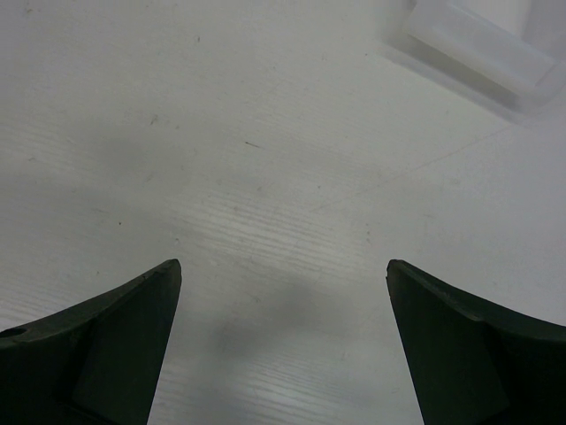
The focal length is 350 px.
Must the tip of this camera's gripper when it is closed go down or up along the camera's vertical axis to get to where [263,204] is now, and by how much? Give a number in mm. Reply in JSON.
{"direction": "up", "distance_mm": 26}

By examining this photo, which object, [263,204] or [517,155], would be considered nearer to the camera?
[263,204]

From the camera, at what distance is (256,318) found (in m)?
0.203

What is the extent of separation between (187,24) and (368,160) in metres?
0.151

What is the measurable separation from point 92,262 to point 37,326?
0.118m

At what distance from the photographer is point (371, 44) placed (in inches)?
10.09

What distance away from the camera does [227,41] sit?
233 mm

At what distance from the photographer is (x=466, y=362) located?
0.085m

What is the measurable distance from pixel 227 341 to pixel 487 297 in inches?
7.00

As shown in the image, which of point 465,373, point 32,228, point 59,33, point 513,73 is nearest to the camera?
point 465,373

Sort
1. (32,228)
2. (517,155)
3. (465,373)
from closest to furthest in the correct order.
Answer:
(465,373) < (32,228) < (517,155)

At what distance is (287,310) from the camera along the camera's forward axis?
0.681ft

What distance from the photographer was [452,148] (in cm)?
25.5

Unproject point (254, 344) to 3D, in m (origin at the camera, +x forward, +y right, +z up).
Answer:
(0.200, -0.021, -0.073)

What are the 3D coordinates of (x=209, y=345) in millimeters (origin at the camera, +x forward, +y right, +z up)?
(194, -45, -71)

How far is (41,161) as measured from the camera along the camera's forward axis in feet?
0.631

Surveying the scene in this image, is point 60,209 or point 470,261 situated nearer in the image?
point 60,209

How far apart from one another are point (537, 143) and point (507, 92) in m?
0.047

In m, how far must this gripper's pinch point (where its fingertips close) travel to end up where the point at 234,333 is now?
0.075

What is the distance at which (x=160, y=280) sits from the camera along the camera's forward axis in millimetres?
124

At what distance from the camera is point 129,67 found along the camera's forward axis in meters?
0.214

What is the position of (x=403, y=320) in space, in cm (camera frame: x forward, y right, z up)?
(13.0, 4.3, -3.9)

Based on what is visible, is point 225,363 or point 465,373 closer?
point 465,373

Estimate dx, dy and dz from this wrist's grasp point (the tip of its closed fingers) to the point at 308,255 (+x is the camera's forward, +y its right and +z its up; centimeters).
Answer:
(6.7, 1.3, -0.5)

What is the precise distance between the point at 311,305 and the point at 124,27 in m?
0.211

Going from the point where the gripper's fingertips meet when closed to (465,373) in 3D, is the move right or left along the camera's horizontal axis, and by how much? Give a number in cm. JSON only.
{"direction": "right", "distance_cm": 4.5}

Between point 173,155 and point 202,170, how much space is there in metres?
0.019
